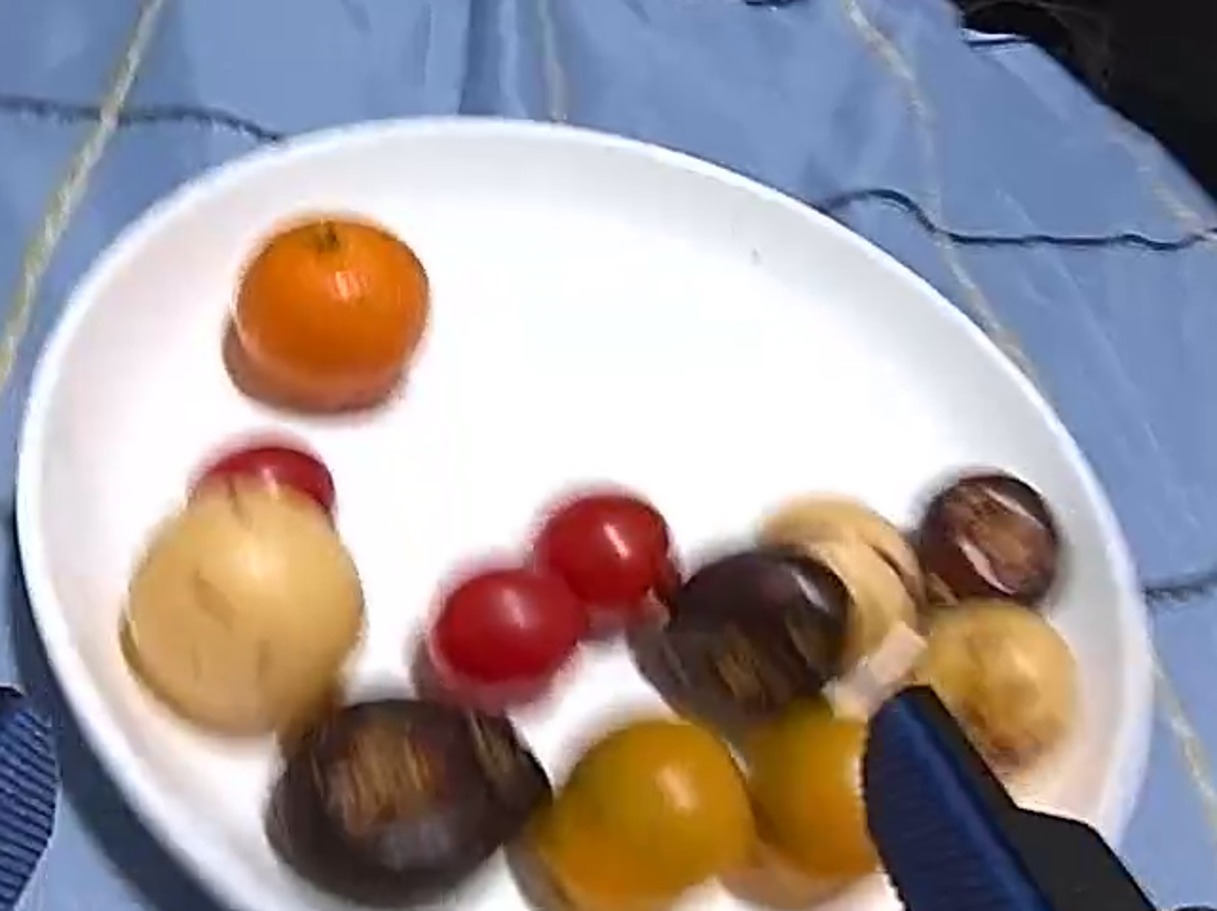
Q: Would a person carrying the orange mandarin over to the white plate at (x=665, y=228) have to move it toward the right or the left side of the photo?
(A) left
(B) right
A: B
Q: Is the 11 centimetres finger gap too small to fit the orange mandarin?
(A) Yes
(B) No
A: B
